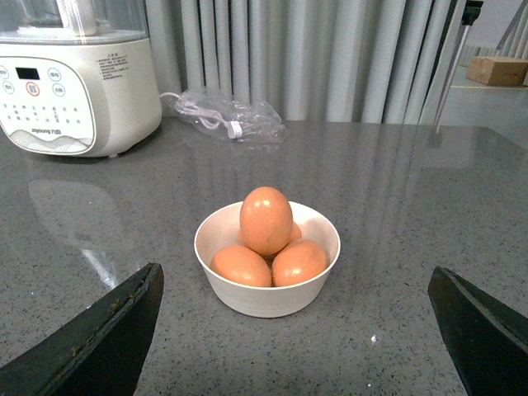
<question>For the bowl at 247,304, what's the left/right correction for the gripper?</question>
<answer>Looks like 2.1cm to the left.</answer>
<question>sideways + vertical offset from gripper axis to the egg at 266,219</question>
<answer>It's 0.7cm to the left and 6.7cm down.</answer>
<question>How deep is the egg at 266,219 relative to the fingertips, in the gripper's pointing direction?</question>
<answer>13.4cm forward.</answer>
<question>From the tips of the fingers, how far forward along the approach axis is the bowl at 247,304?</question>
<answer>Around 9.8cm forward.</answer>
